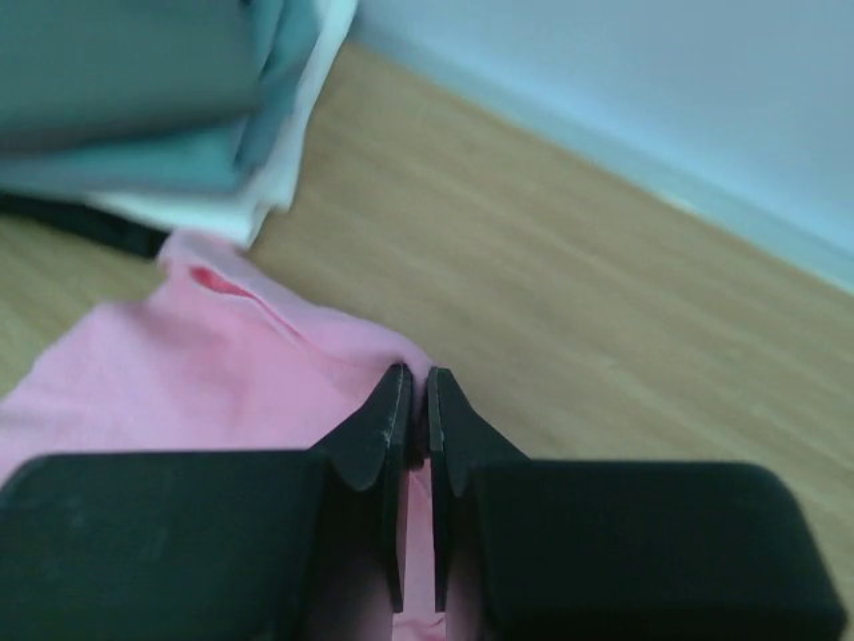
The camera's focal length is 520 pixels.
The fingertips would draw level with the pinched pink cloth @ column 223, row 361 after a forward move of 1.7in.
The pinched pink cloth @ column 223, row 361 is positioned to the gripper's left.
